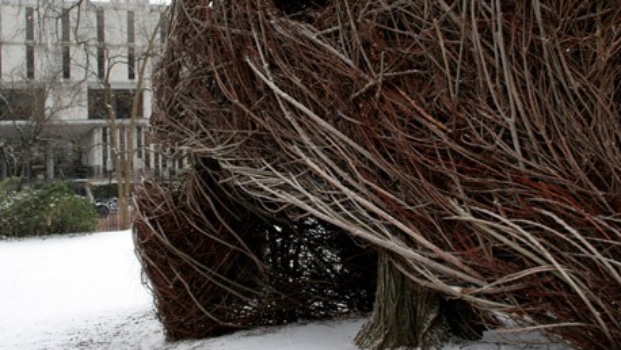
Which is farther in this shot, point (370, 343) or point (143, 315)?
point (143, 315)

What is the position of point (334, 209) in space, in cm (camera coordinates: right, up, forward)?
(13, -19, 385)

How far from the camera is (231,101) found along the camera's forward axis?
4.30 meters

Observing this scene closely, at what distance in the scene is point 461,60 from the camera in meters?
3.39

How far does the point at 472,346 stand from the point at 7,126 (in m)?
23.0

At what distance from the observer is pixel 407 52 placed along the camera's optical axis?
354 cm

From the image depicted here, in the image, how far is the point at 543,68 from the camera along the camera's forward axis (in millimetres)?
3256

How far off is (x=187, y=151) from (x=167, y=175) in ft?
1.98

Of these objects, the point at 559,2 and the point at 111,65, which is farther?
the point at 111,65

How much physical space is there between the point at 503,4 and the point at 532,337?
2.05 m

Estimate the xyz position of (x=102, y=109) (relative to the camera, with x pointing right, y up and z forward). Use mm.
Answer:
(-7937, 2517, 26579)

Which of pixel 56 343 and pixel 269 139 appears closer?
pixel 269 139

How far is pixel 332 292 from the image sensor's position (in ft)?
17.9

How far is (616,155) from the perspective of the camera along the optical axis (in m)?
3.16

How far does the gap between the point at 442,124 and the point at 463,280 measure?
0.76 meters

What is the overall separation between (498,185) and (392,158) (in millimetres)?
563

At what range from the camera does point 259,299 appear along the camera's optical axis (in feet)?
17.4

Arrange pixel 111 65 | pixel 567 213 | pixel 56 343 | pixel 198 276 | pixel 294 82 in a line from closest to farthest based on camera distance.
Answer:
pixel 567 213, pixel 294 82, pixel 198 276, pixel 56 343, pixel 111 65

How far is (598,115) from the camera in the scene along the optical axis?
319 centimetres

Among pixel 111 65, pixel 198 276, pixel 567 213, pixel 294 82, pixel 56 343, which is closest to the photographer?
pixel 567 213

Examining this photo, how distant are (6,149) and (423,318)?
19613 millimetres

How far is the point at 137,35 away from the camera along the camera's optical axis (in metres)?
24.1

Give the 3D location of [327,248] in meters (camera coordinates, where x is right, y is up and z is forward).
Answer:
(0.13, -0.57, 5.39)
